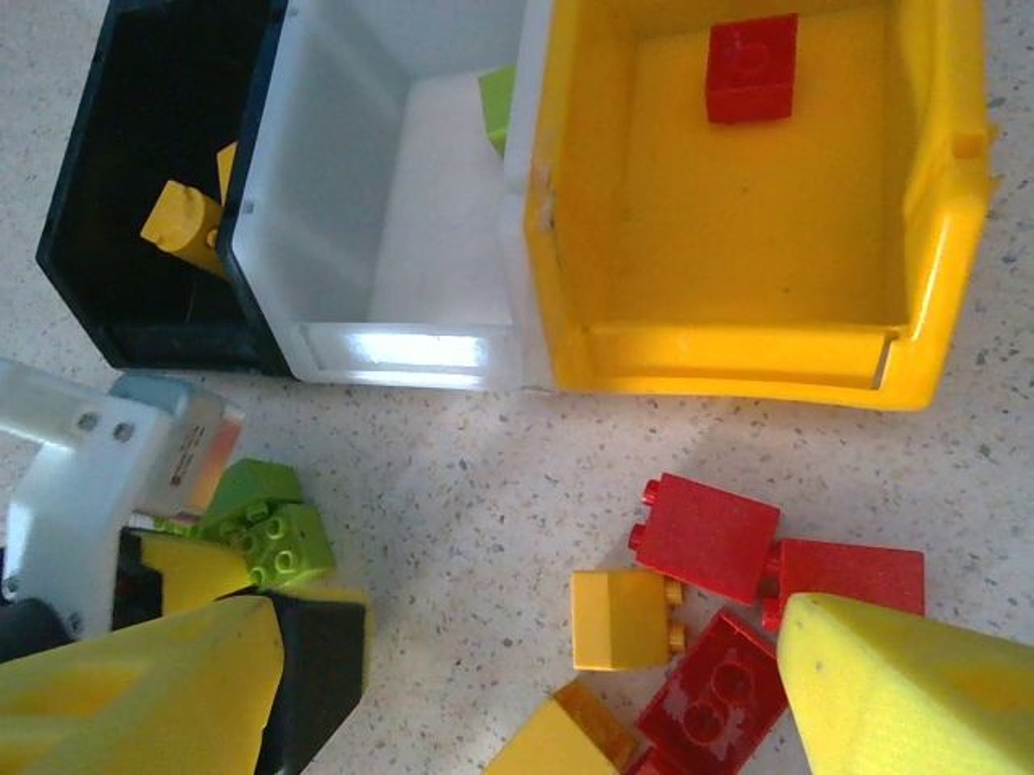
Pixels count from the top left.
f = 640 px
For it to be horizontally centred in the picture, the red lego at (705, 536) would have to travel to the left.
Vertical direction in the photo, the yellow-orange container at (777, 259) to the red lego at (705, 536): down.
